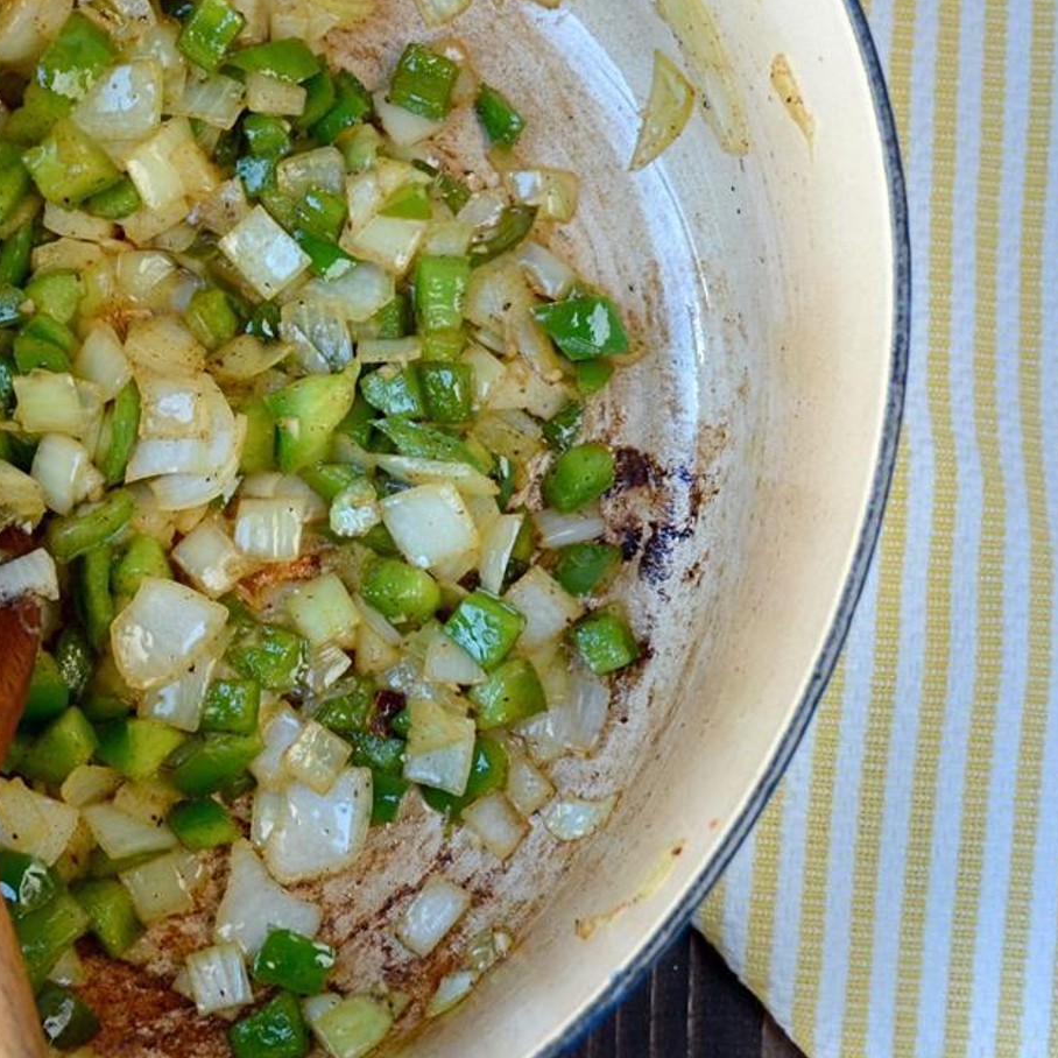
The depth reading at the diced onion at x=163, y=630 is 0.543 m.
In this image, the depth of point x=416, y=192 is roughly 0.564 m.
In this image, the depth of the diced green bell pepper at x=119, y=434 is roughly 0.542 m.
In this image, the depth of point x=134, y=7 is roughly 0.558 m.
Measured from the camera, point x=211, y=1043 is 0.561 m away.
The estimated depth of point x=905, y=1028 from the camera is 0.578 m.
